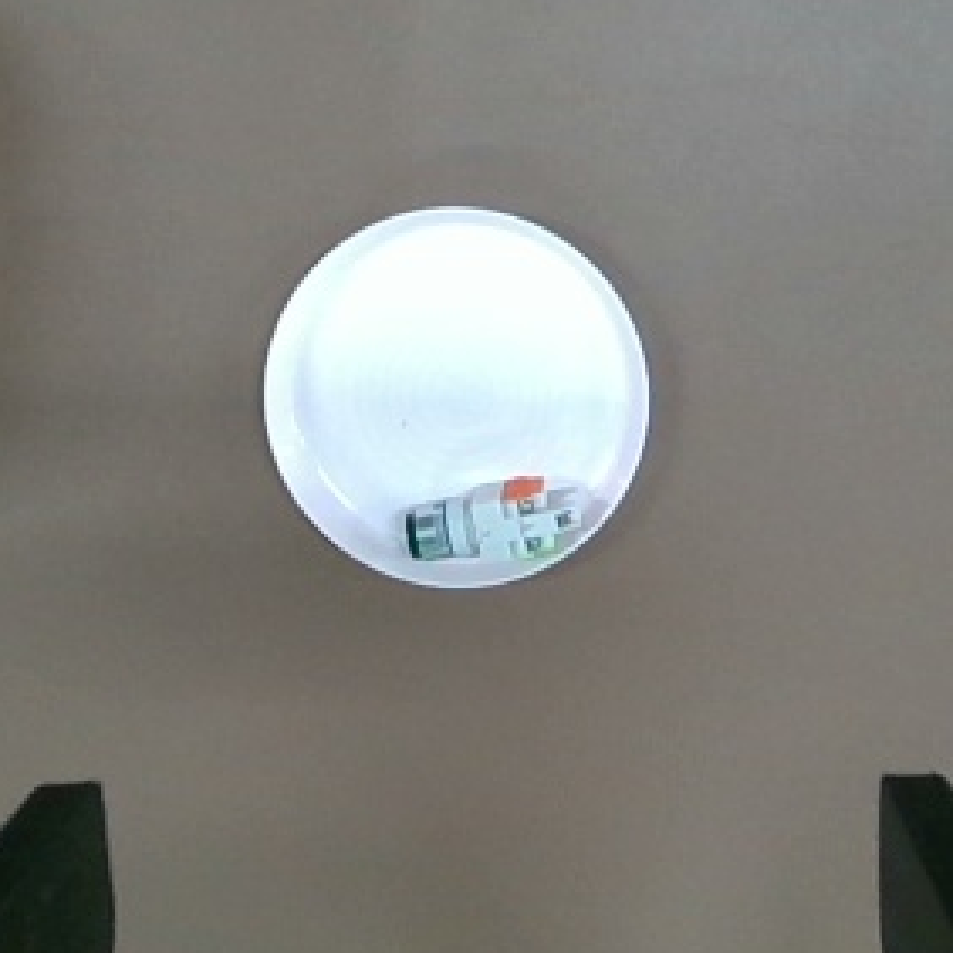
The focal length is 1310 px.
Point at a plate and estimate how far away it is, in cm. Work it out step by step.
Pixel: (451, 356)
Edge pixels: (265, 397), (647, 397)
Apparent size = 647 - 265 = 382 px
True size ≈ 18.4 cm
Distance from the camera = focal length × true size / apparent size = 1310 × 18.4 / 382 = 63.1 cm
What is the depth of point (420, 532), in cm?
62.2
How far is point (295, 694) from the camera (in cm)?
66.2
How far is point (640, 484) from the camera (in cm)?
64.7
